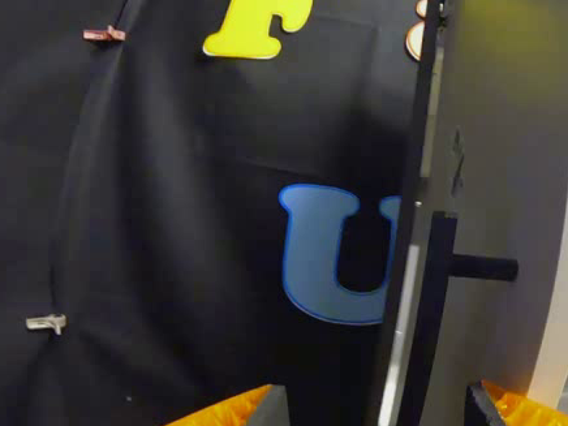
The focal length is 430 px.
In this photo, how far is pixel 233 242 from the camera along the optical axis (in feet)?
2.94

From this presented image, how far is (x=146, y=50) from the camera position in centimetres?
91.2

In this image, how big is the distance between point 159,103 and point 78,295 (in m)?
0.52

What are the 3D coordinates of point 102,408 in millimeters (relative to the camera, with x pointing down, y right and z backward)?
(539, -480, -865)

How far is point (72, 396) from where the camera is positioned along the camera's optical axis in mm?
826

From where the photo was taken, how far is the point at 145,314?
900 mm

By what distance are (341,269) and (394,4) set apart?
0.71 meters

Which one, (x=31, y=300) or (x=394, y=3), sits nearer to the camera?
(x=31, y=300)

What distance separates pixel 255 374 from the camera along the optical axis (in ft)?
2.91

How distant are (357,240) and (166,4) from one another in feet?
2.68

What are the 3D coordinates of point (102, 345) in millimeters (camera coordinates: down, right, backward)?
(350, -445, -881)

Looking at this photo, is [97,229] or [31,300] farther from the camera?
[97,229]

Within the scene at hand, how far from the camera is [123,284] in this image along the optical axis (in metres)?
0.90

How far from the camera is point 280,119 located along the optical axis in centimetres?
88.9

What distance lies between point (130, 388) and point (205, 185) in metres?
0.58

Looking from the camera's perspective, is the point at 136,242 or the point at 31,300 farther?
the point at 136,242

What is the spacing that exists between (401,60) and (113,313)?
925mm

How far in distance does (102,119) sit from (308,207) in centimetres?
53.0

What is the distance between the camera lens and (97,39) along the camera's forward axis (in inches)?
33.56

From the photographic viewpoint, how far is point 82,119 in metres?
0.87

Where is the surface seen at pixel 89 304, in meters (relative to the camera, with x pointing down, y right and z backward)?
(0.237, -0.462, -0.878)
